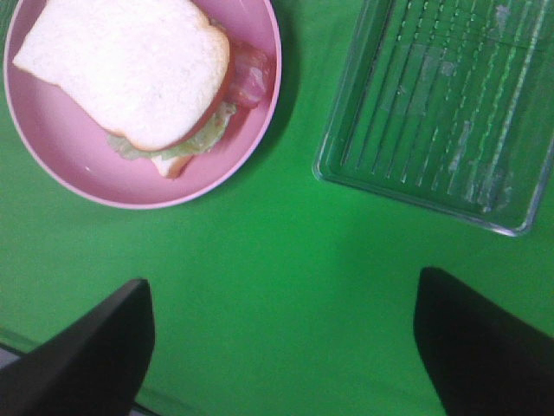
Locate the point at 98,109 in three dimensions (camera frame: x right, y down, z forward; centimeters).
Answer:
(-11.9, -5.5, 29.0)

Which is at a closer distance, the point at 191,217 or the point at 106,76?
the point at 106,76

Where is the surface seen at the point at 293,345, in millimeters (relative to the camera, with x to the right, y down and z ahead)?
(13, 114, 324)

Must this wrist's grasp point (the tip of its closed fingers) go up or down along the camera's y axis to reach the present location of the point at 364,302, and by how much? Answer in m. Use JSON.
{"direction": "down", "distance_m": 0.049}

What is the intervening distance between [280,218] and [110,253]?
0.14 m

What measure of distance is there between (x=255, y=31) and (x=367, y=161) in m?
0.12

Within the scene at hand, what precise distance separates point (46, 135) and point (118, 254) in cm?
10.5

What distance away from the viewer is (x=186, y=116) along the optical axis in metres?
0.28

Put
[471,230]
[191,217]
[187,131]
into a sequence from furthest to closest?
[191,217] → [471,230] → [187,131]

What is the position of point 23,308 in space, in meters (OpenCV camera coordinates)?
(-0.207, 0.095, 0.357)

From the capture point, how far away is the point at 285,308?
325 millimetres

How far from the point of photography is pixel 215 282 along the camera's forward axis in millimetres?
333

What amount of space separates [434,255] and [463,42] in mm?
150

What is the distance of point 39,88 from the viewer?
1.105 feet

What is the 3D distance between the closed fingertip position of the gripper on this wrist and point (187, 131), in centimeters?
18.5

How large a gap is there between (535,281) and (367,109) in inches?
6.49

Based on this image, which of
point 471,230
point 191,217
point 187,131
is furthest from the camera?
point 191,217

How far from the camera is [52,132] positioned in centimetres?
33.5

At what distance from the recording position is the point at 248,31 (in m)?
0.32

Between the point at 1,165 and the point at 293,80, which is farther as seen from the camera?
the point at 1,165

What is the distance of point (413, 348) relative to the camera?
31.2 cm

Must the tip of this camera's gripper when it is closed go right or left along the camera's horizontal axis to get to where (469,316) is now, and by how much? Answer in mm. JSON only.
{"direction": "right", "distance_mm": 40}

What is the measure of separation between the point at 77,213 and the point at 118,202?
6.1 centimetres

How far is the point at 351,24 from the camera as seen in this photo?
1.035ft

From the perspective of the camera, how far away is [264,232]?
32.7cm

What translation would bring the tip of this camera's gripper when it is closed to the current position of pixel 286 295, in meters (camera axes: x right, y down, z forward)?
(0.007, 0.046, 0.205)
